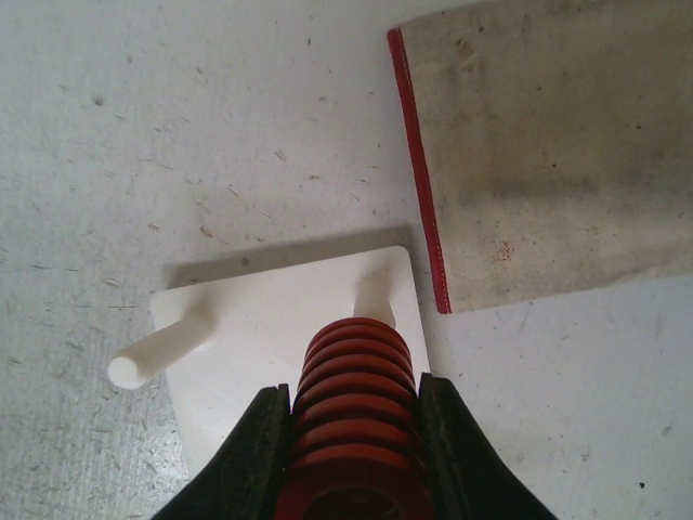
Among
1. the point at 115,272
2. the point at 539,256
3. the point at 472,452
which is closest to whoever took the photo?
the point at 472,452

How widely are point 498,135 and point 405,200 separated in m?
0.049

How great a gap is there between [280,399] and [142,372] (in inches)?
2.75

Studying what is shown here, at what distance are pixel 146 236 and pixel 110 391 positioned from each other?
8.0 centimetres

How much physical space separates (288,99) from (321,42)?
0.030 metres

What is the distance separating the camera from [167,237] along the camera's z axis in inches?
7.96

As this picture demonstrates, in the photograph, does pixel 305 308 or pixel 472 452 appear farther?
pixel 305 308

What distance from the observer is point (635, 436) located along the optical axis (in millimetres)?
203

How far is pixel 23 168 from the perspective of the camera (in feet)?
0.662

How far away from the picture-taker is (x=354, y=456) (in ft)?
0.246

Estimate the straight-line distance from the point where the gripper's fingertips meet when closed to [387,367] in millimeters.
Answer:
12

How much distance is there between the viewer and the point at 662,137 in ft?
0.574

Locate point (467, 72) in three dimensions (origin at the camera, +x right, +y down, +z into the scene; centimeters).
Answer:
(5.4, -8.1, 18.2)

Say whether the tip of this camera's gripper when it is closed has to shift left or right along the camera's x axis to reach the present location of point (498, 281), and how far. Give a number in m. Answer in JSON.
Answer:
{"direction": "right", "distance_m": 0.067}

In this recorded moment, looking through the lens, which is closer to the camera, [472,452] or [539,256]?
[472,452]

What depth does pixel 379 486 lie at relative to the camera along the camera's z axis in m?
0.076

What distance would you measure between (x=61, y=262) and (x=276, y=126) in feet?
0.411

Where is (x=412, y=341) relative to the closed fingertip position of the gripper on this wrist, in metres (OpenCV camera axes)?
(0.030, 0.005, 0.095)

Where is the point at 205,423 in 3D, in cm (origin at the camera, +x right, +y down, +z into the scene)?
(-6.4, 7.7, 19.5)

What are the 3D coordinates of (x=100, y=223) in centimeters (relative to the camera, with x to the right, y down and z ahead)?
(-11.8, -1.7, 20.3)

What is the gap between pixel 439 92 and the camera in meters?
0.182

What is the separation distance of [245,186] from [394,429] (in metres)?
0.147

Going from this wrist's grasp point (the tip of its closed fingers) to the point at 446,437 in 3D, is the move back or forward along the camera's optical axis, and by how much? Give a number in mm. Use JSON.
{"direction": "back", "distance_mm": 30}

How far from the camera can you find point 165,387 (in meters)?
0.208

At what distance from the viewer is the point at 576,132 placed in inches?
7.07

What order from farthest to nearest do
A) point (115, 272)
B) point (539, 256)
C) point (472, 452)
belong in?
point (115, 272) > point (539, 256) > point (472, 452)
